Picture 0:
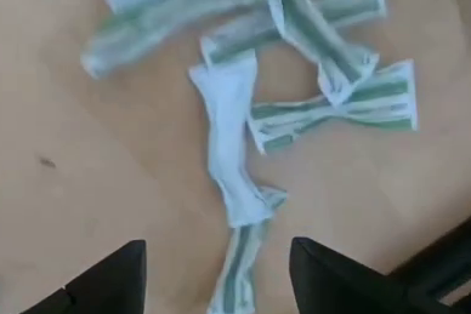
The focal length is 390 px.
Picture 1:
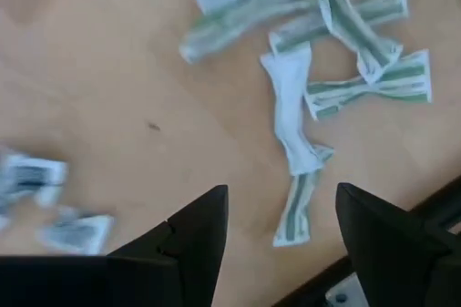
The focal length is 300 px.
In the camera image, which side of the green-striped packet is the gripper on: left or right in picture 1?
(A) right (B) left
B
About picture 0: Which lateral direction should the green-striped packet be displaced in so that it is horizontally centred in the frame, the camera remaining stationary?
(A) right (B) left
B
